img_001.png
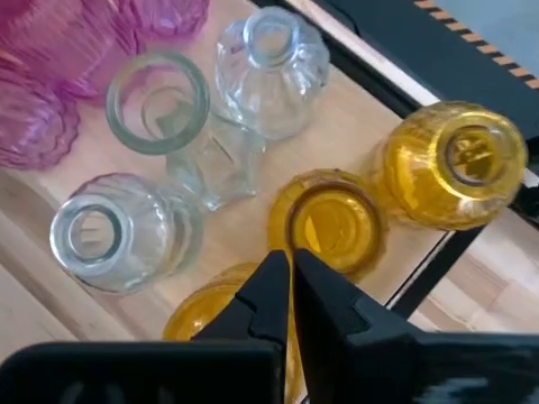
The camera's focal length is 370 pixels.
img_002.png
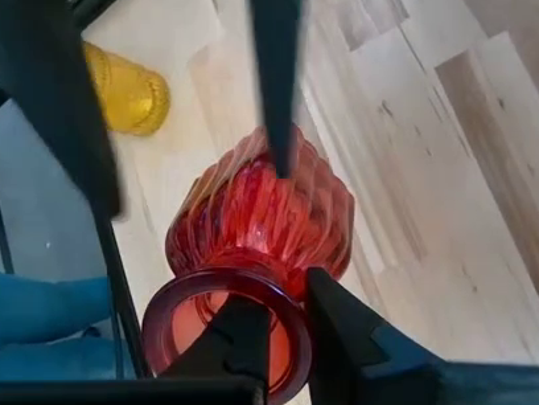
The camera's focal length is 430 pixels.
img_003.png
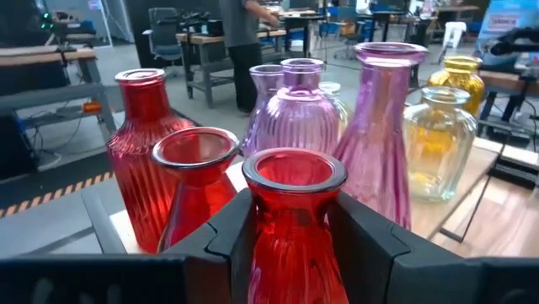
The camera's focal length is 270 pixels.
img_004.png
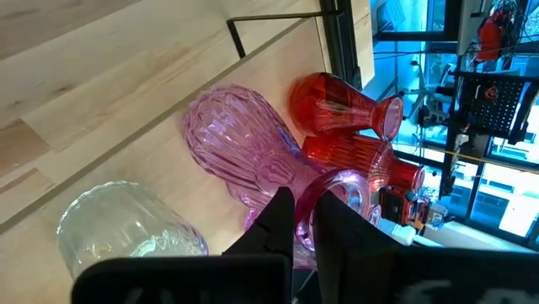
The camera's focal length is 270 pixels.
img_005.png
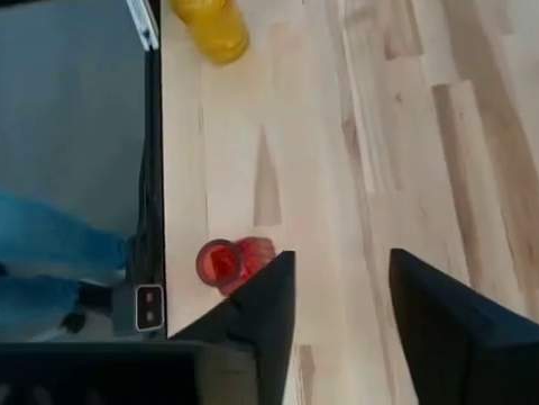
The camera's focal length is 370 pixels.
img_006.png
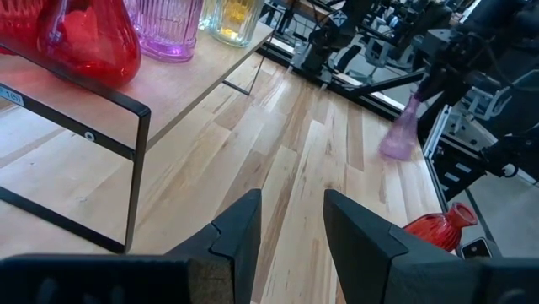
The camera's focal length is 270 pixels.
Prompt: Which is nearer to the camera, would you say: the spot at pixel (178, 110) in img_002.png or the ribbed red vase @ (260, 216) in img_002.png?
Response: ribbed red vase @ (260, 216) in img_002.png

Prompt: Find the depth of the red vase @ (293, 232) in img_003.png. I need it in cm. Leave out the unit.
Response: 9.1

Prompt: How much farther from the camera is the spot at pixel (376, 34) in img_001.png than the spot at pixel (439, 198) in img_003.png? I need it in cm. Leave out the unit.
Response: 99.8

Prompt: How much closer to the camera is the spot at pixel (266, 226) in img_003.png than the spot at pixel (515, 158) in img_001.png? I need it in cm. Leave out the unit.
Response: 6.1

